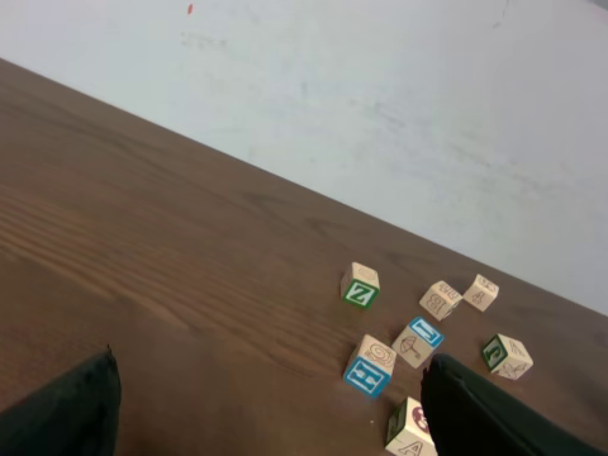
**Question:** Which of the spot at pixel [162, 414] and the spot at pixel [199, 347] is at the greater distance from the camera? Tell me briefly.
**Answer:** The spot at pixel [199, 347], I'd say.

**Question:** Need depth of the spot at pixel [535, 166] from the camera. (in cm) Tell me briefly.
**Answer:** 58.9 centimeters, roughly.

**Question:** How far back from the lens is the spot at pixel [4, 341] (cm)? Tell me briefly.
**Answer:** About 24.0 centimeters from the camera.

